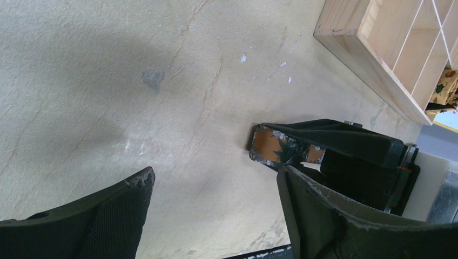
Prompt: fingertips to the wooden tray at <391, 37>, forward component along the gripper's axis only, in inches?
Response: Still 8.2 in.

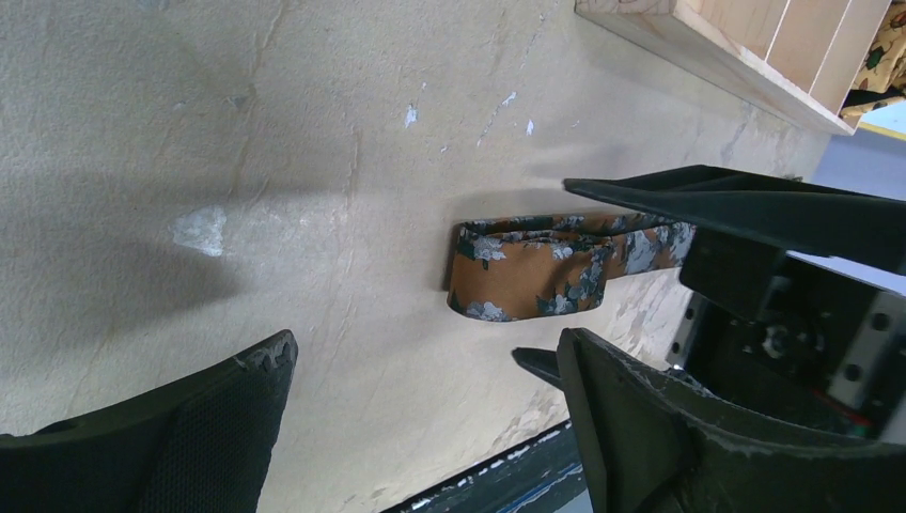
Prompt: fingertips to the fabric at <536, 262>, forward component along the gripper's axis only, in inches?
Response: Still 2.2 in.

